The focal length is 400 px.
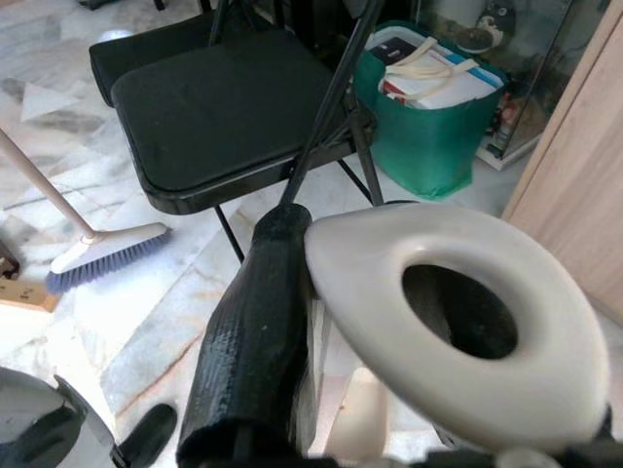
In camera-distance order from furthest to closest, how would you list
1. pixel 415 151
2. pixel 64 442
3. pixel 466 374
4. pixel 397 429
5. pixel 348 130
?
pixel 415 151, pixel 397 429, pixel 348 130, pixel 64 442, pixel 466 374

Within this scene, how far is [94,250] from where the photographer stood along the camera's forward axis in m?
0.772

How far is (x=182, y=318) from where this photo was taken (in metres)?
0.866

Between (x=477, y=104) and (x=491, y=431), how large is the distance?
892 mm

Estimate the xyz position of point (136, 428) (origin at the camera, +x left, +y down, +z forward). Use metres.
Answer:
(0.324, 0.361, 0.718)

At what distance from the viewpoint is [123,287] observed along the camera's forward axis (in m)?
0.923

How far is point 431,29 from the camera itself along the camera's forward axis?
1029 mm

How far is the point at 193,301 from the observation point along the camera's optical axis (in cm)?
88.7

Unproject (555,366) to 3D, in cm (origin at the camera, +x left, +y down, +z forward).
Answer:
(-4.5, 2.5, 7.4)

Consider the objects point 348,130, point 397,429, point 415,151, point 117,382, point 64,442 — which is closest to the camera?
point 64,442

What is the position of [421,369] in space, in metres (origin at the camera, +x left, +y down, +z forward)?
(-0.021, 0.027, 0.076)

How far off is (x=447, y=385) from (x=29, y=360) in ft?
3.351

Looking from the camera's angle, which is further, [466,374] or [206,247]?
[206,247]

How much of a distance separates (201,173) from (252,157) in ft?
0.248

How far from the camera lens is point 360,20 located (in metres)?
0.453

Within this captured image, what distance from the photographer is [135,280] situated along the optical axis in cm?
93.1

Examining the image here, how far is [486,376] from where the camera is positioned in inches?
2.88

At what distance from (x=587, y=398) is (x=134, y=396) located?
0.865 metres

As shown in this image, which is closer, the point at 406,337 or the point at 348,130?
the point at 406,337

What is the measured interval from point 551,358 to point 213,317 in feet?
0.209

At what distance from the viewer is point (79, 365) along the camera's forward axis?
0.821 m

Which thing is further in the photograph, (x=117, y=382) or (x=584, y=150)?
(x=117, y=382)

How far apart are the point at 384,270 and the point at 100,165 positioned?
1.308 meters
